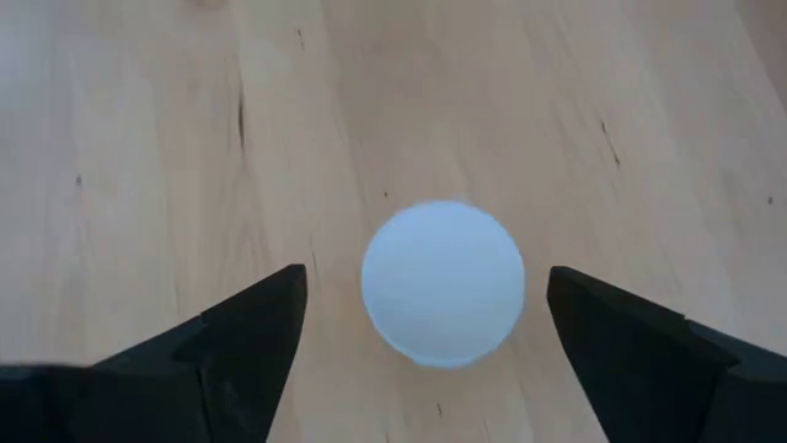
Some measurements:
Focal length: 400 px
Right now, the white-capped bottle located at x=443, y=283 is 0.4 centimeters from the gripper tips.
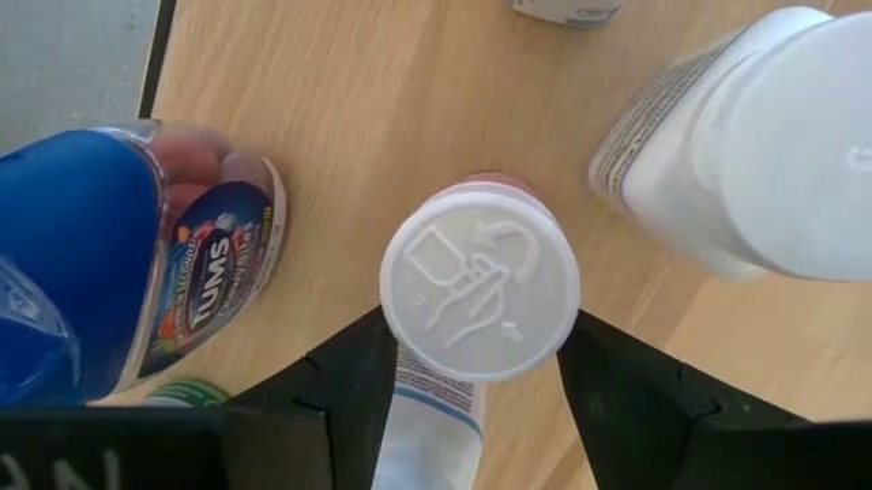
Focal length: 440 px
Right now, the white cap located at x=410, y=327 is 3.1 centimeters from the gripper tips.
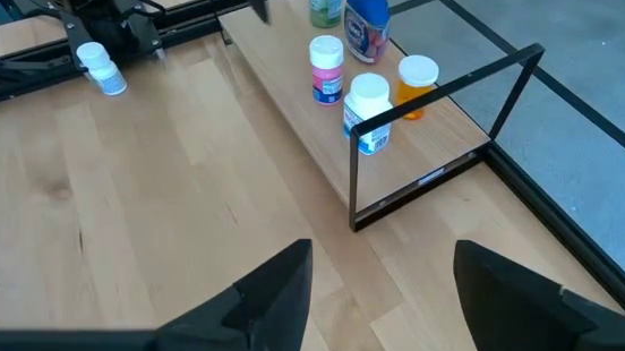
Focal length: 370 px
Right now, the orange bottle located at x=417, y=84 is 34.4 centimeters from the gripper tips.
